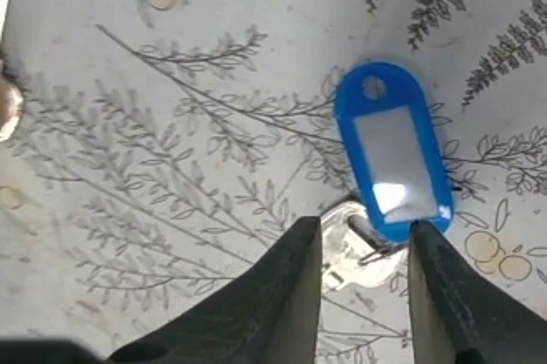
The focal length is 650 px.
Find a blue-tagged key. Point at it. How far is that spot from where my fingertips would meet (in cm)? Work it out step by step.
Where the fingertips would meet: pixel (363, 233), depth: about 14.9 cm
Blue-tagged key: pixel (381, 103), depth: about 15.4 cm
Forward = object depth - fingertip depth = 15.4 - 14.9 = 0.5 cm
Right of the fingertips: about 0.4 cm
Down from the fingertips: about -3.0 cm
Total distance = sqrt(forward^2 + right^2 + down^2) = sqrt(0.5^2 + 0.4^2 + (-3.0)^2) = 3.1 cm
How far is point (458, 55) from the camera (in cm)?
14.6
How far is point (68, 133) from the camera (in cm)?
17.8
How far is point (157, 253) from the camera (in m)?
0.191
